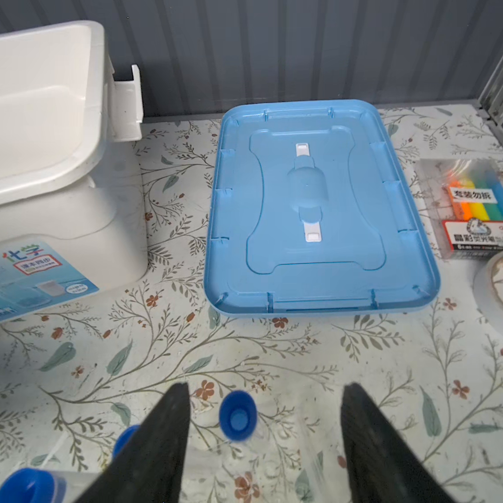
**Question:** Camera distance of the test tubes at (x=236, y=415) in cm?
**Answer:** 11.5

**Question:** Left or right: where is the test tubes at (x=236, y=415) relative to the jaws?
**Answer:** left

